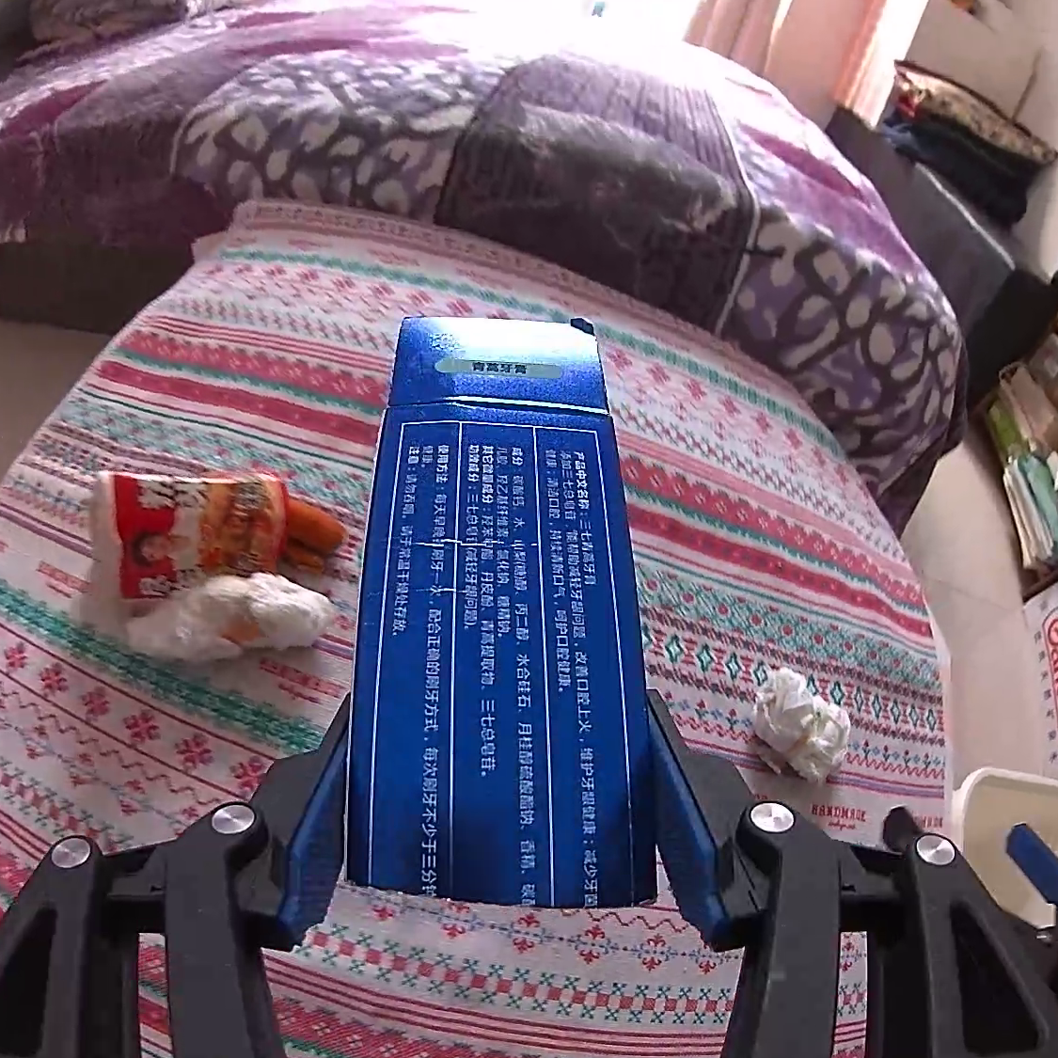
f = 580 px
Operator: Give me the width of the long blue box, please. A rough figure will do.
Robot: 2 inches.
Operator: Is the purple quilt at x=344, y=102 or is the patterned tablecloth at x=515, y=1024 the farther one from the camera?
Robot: The purple quilt.
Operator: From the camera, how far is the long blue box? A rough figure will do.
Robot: 4 inches.
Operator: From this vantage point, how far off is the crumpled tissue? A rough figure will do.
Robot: 8 inches.
